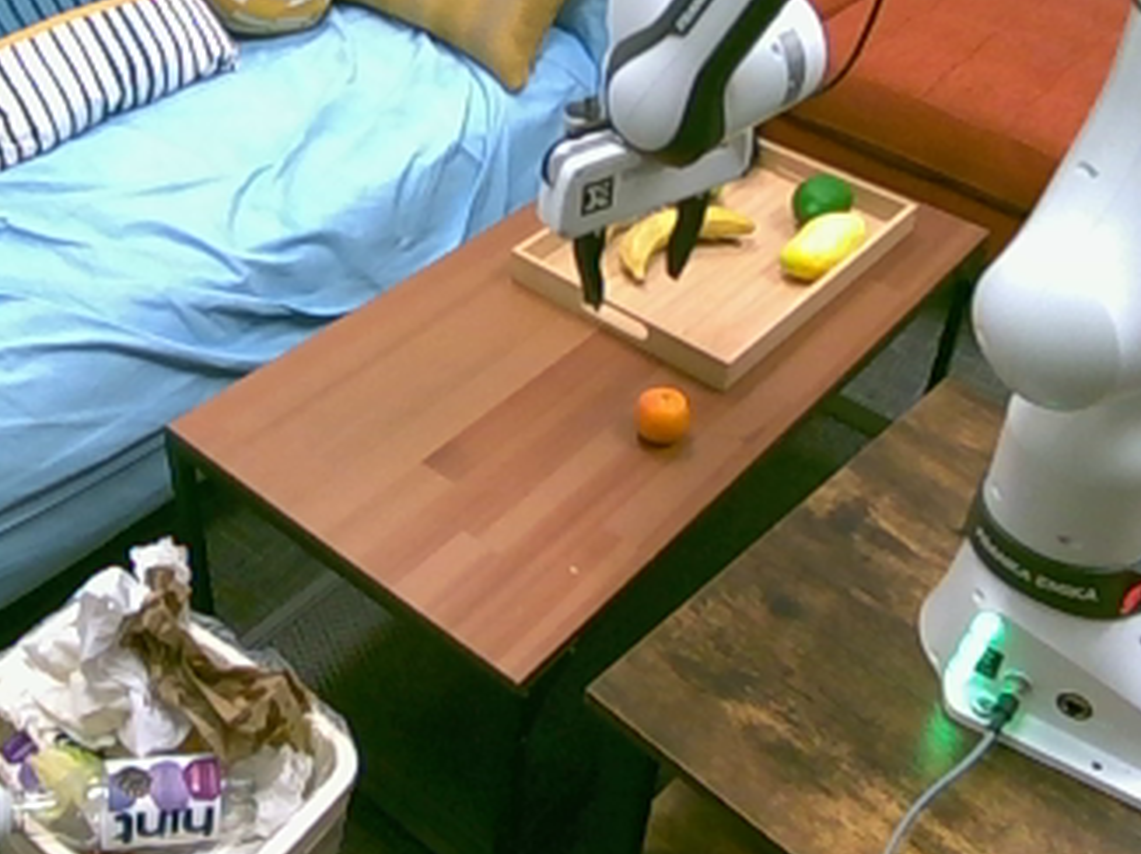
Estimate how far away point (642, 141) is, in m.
0.973
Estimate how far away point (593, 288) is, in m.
1.213
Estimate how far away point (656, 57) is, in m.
0.944
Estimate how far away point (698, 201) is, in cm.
121.3
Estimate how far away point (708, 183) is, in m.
1.197
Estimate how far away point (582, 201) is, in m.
1.131
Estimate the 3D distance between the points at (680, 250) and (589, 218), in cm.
13.4
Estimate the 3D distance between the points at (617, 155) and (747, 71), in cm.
17.7
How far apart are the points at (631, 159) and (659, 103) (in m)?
0.185
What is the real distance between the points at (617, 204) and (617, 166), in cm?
3.9
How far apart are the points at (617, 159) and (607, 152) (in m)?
0.012
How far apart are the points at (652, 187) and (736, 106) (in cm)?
20.5
